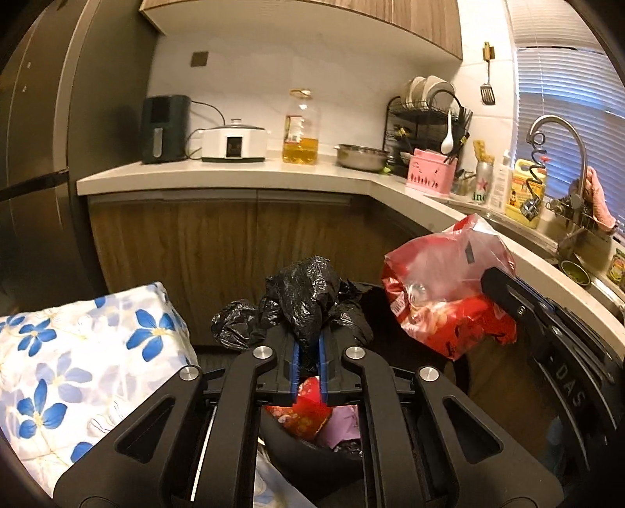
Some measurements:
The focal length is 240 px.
Give me the range from the camera to the bag at 449,289.
13.5 centimeters
Along the viewing direction, how far away is the spot at pixel 237,384?
6.1 centimeters
